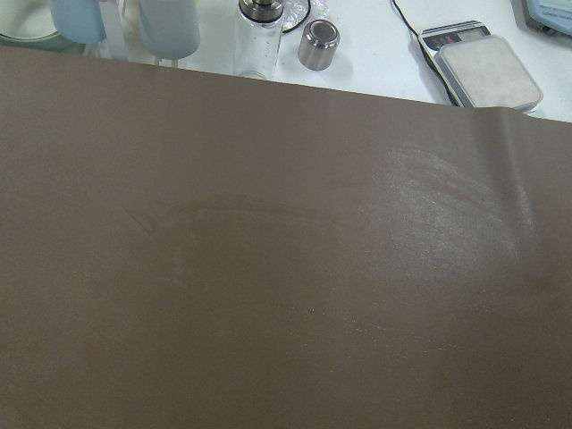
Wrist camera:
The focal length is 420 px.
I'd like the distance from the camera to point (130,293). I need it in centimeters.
Roughly 39.0cm.
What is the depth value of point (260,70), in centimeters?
Roughly 55.7cm.
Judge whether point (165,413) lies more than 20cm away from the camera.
Yes.
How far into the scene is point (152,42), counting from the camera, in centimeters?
Roughly 50.6cm.
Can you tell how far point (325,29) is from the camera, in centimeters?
Roughly 63.1cm.
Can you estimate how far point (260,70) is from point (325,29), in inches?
Roughly 5.8in.
